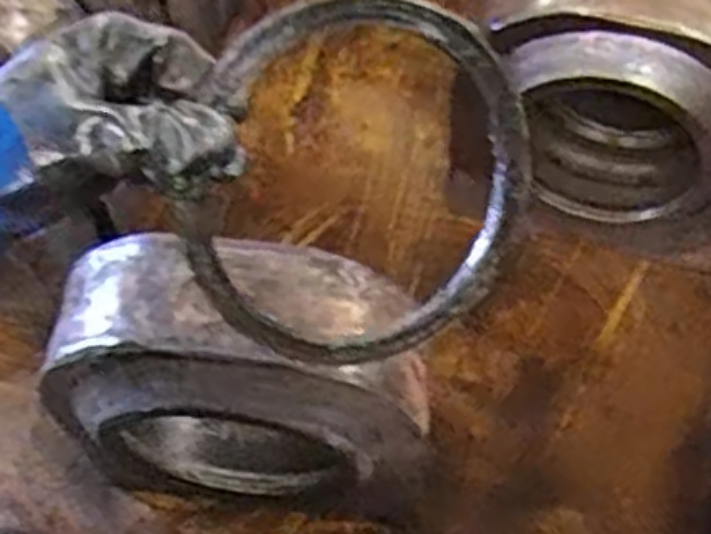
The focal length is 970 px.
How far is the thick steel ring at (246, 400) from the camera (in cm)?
78.2
